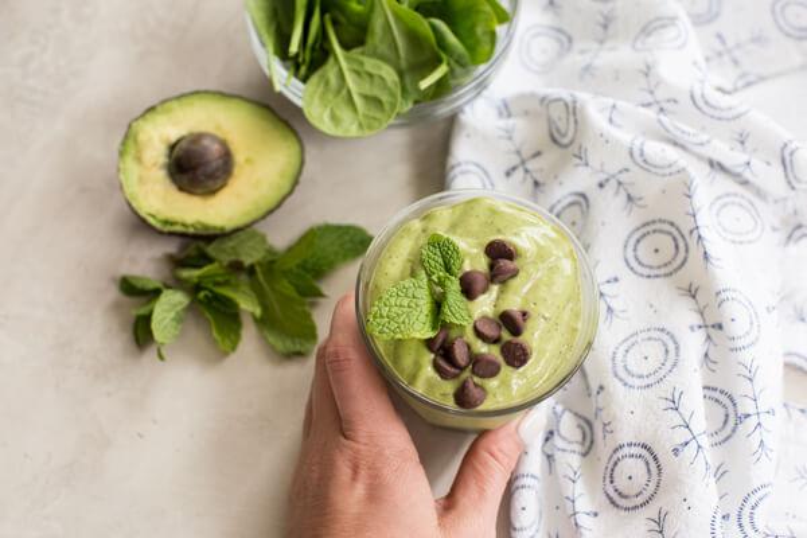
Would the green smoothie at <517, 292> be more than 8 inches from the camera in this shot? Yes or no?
Yes

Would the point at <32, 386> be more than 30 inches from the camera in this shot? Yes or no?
No

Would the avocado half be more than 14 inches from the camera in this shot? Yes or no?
Yes

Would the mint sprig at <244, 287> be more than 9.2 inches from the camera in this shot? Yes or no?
Yes

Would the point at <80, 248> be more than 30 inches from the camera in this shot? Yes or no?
No

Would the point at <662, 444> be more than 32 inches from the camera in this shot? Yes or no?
No

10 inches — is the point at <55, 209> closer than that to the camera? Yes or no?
No

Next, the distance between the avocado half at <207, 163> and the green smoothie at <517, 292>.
About 6.6 inches

